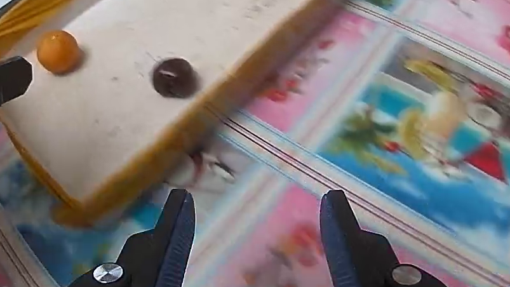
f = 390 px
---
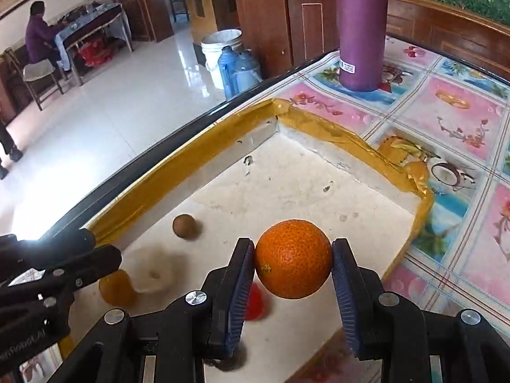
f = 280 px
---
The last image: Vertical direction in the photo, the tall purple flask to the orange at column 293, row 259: down.
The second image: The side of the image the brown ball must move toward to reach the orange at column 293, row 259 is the right.
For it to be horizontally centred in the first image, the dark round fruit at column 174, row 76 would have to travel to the right.
